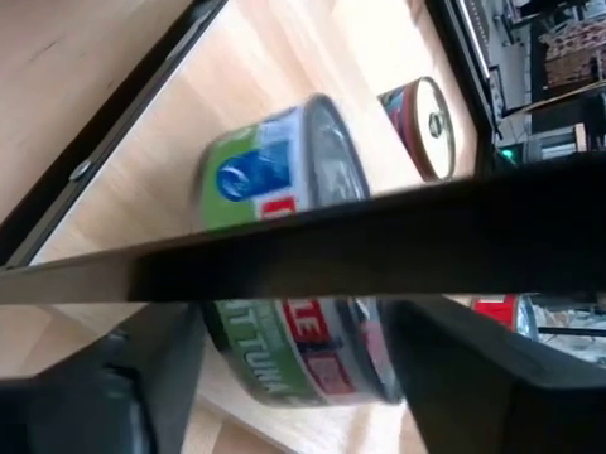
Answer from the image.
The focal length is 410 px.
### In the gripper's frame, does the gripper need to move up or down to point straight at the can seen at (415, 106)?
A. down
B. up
B. up

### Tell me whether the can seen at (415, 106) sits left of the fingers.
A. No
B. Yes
A. No

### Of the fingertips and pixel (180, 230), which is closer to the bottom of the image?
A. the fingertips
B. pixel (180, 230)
A. the fingertips

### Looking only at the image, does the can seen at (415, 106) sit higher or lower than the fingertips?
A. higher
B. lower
A. higher

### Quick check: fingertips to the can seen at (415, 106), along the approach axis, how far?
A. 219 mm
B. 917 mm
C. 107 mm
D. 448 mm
A. 219 mm

